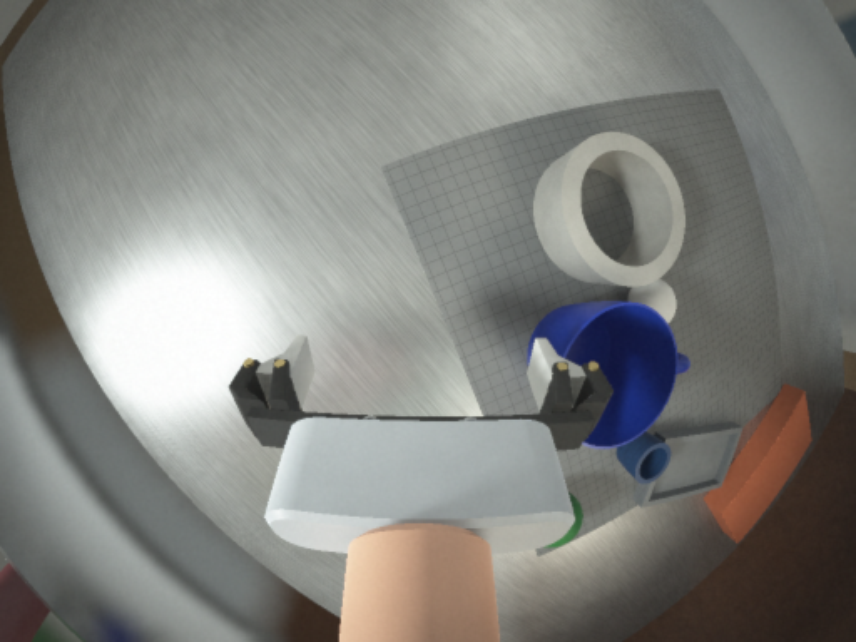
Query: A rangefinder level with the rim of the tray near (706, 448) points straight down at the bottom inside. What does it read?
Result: 0.01 m
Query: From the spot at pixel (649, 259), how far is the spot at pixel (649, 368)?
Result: 0.07 m
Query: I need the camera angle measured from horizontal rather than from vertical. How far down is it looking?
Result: 81°
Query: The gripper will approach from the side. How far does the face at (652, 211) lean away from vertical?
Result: 0°
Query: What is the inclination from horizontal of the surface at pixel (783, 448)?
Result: 1°
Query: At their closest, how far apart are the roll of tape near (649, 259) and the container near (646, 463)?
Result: 0.13 m
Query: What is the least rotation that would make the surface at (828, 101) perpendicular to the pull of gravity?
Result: 90°
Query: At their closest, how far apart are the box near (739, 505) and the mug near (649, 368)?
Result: 0.24 m
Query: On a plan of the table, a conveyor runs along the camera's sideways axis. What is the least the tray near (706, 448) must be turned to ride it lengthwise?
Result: 5°
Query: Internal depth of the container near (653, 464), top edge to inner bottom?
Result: 0.03 m
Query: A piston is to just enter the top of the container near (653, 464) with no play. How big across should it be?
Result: 0.03 m
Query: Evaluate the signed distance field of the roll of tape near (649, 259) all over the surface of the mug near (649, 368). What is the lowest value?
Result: 0.01 m
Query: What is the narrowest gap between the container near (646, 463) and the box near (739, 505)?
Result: 0.16 m
